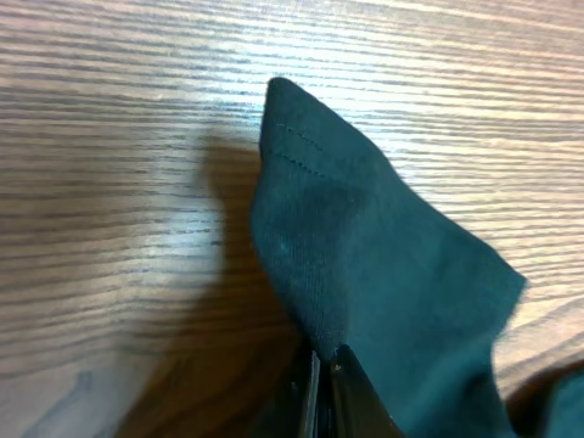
> Quick one: point (504,222) or point (35,378), which is farther out from the camera?
point (504,222)
> Give the depth of point (97,79) relative to the camera. In centimeters, please. Number only.
13.2
> Depth estimate for point (203,164), please. In centimeters, please. Number only.
14.2
> How far is point (198,364) from me, looking through this camera? In centimeters, please. Number only.
14.5
> Distance from point (35,378) to point (88,65)? In centimeters, please. Number only.
10.1
